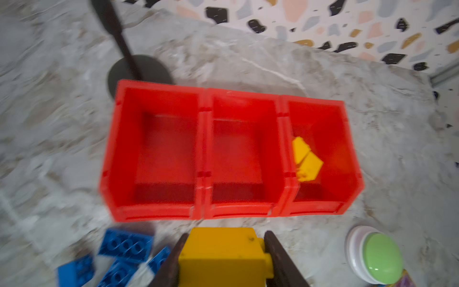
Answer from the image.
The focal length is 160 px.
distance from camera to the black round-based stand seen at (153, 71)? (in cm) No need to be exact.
roughly 30cm
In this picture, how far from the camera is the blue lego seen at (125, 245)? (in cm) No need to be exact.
roughly 22cm
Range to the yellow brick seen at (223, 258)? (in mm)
roughly 72mm
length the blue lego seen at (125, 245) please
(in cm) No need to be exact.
roughly 7cm
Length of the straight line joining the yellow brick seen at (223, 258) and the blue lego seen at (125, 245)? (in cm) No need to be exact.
roughly 22cm
